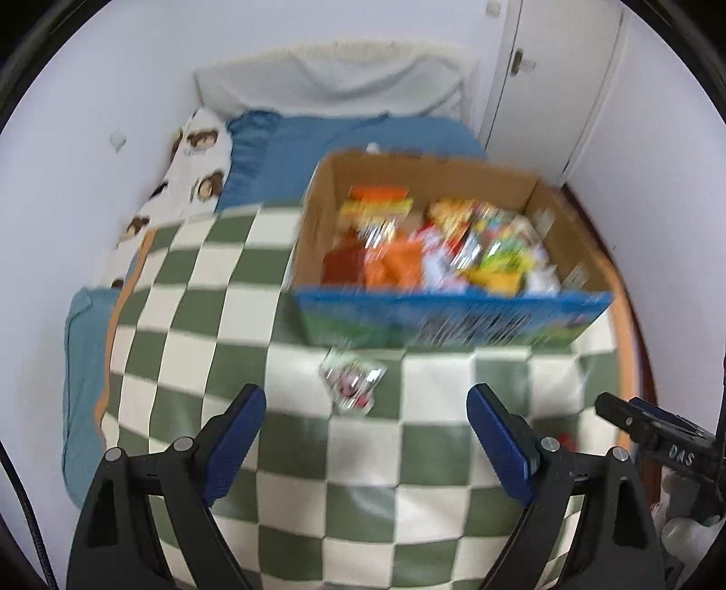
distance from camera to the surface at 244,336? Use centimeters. Approximately 32.0 cm
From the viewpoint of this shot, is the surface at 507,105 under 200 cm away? Yes
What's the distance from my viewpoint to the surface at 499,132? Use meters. Approximately 1.428 m
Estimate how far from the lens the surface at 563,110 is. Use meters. Approximately 1.145 m
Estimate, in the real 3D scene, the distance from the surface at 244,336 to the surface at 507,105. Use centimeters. Approximately 189.8 cm
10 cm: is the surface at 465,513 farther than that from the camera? Yes
